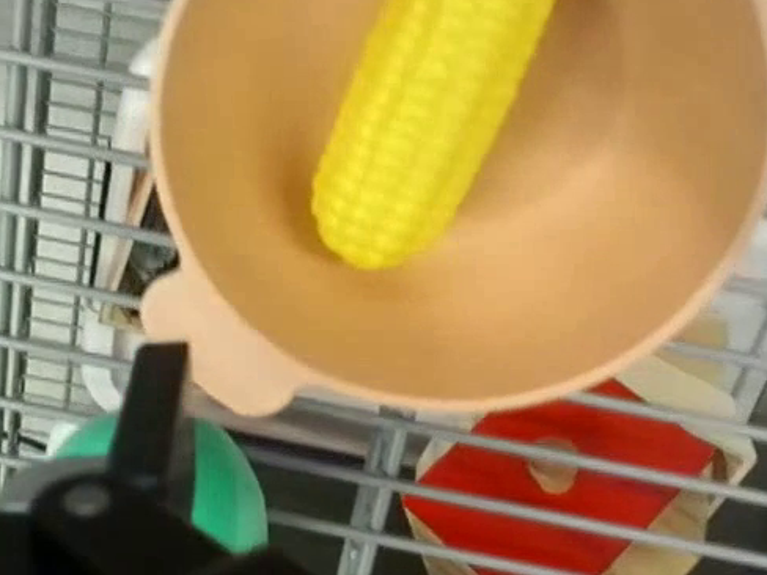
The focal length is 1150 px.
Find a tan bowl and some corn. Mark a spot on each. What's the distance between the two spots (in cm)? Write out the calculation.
Tan bowl: at (583, 256), depth: about 26.9 cm
Corn: at (458, 29), depth: about 23.9 cm
Difference in the image plane: about 5.8 cm
Depth difference = 26.9 - 23.9 = 3.0 cm
Total distance = sqrt(difference in the image plane^2 + depth difference^2) = sqrt(5.8^2 + 3.0^2) = 6.5 cm
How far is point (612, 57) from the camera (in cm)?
25.5
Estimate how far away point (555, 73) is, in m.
0.264
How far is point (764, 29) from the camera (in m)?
0.202
